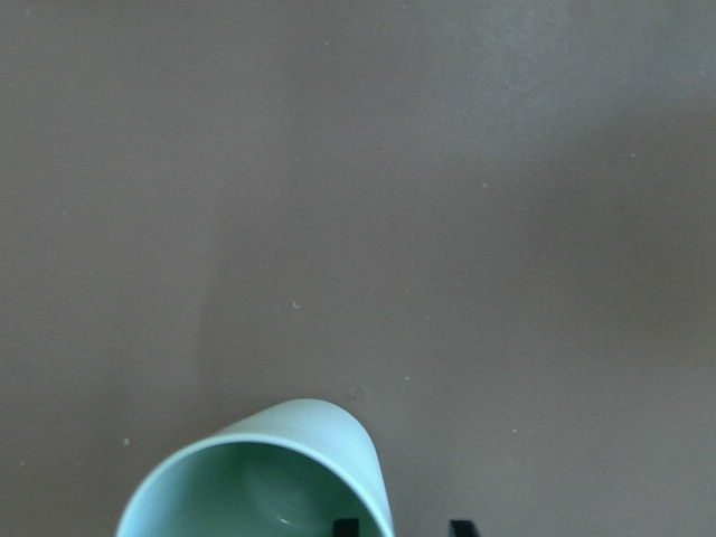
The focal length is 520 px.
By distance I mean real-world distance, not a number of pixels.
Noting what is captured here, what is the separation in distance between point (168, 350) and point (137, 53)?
0.129 meters

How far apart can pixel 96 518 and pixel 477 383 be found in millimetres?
173

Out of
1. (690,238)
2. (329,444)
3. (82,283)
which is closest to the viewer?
(329,444)

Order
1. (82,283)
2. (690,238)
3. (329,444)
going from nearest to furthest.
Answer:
(329,444) → (690,238) → (82,283)

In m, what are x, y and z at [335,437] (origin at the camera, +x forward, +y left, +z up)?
(0.174, 0.008, -0.058)

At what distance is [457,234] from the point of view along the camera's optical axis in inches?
8.31

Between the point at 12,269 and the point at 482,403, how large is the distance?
0.210m

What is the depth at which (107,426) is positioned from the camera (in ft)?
0.729

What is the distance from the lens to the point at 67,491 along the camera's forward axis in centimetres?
22.3

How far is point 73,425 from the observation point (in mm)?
223

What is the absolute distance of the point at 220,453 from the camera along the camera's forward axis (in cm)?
19.8

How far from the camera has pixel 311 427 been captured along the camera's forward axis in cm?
17.3

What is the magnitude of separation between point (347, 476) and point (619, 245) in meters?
0.139

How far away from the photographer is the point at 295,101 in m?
0.217

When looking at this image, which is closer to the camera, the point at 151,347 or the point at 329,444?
the point at 329,444

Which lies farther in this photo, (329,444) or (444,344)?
(444,344)

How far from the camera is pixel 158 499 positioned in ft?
0.500

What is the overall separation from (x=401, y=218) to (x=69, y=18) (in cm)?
17.0

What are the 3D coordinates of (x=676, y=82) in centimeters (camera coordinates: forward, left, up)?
(20.5, -12.6, 7.3)

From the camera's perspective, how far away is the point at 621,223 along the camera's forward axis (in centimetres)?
20.6

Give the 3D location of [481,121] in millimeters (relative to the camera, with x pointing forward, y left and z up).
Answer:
(211, -50, 59)

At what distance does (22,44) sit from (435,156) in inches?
7.40
